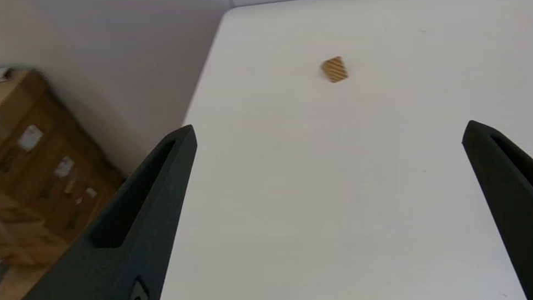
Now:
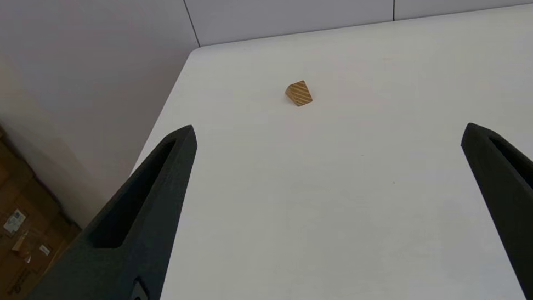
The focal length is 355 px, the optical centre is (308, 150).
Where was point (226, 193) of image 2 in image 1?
[264, 172]
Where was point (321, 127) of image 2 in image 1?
[355, 107]
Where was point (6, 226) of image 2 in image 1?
[57, 171]
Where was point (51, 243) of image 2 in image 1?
[97, 186]
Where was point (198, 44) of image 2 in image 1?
[231, 4]
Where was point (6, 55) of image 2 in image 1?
[47, 13]
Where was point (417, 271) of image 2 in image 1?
[440, 262]
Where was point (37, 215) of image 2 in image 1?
[82, 161]
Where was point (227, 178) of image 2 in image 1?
[265, 156]
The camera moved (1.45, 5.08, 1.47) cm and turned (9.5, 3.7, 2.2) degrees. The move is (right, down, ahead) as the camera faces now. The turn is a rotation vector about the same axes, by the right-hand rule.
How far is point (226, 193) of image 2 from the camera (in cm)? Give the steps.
In image 1: (264, 172)
Lens distortion: small
Corrected for the turn = (264, 172) rotated by (-9.5, -3.7, -2.2) degrees = (241, 235)
Disparity in y = 235 - 193 = 42 px
Pixels from centre = 235 - 150 = 85 px
Depth = (focal length · move down - pixels from centre · move ahead) / disparity = (355 · 5.08 - 85 · 1.47) / 42 = (1803.4 - 124.95) / 42 = 1678.45 / 42 = 40.0 cm
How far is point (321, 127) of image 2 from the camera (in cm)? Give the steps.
In image 1: (355, 107)
Lens distortion: small
Corrected for the turn = (355, 107) rotated by (-9.5, -3.7, -2.2) degrees = (331, 165)
Disparity in y = 165 - 127 = 38 px
Pixels from centre = 165 - 150 = 15 px
Depth = (focal length · move down - pixels from centre · move ahead) / disparity = (355 · 5.08 - 15 · 1.47) / 38 = (1803.4 - 22.05) / 38 = 1781.35 / 38 = 46.9 cm
